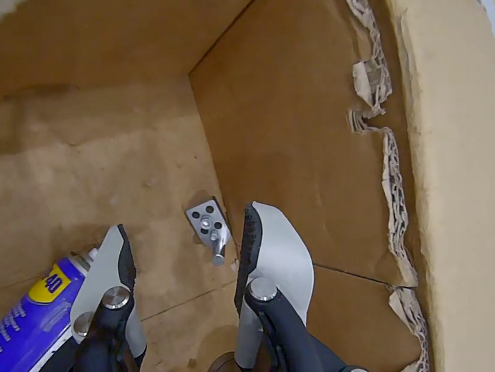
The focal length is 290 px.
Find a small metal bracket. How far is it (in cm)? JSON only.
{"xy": [206, 218], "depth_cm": 22.6}
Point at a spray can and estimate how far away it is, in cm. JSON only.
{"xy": [11, 355], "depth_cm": 15.6}
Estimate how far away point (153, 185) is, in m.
0.221
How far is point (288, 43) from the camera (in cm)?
13.4
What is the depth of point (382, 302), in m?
0.133
